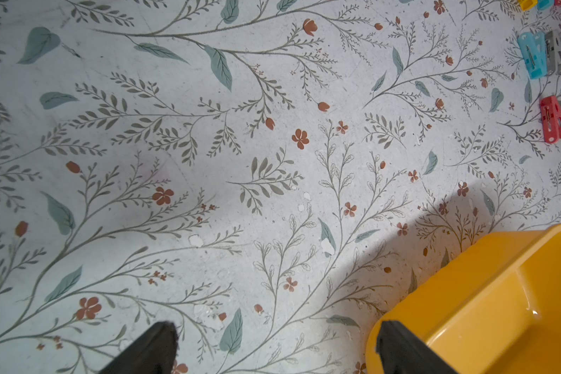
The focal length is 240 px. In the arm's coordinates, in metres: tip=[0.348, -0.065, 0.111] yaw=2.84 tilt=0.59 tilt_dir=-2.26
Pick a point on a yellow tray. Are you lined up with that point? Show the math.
Yellow tray: at (517, 314)
Going straight down, the gripper lands at: (256, 271)
Offset right in the picture ≈ 0.315 m
Offset up in the picture ≈ -0.065 m
Picture right, in the arm's axes = (cos(yaw), sin(yaw)) = (cos(2.84), sin(2.84)) = (-0.955, 0.297)
Picture up, in the arm's axes = (-sin(yaw), cos(yaw)) = (-0.297, -0.955)
Move = offset right × picture right + offset up × picture up = 0.315 × (-0.955, 0.297) + (-0.065) × (-0.297, -0.955) = (-0.282, 0.156) m
Goal = tip + move = (0.348, -0.065) + (-0.282, 0.156) = (0.066, 0.091) m
Distance to move = √((-0.282)² + 0.156²) = 0.322 m
Lined up (within 0.02 m)? 0.322 ≥ 0.02, so no
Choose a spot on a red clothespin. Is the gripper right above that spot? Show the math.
Red clothespin: at (554, 123)
Going straight down, the gripper lands at: (256, 271)
Offset right in the picture ≈ 0.399 m
Offset up in the picture ≈ 0.161 m
Picture right, in the arm's axes = (cos(yaw), sin(yaw)) = (cos(2.84), sin(2.84)) = (-0.955, 0.297)
Picture up, in the arm's axes = (-sin(yaw), cos(yaw)) = (-0.297, -0.955)
Move = offset right × picture right + offset up × picture up = 0.399 × (-0.955, 0.297) + 0.161 × (-0.297, -0.955) = (-0.429, -0.035) m
Goal = tip + move = (0.348, -0.065) + (-0.429, -0.035) = (-0.081, -0.100) m
Distance to move = √((-0.429)² + (-0.035)²) = 0.430 m
Lined up (within 0.02 m)? 0.430 ≥ 0.02, so no
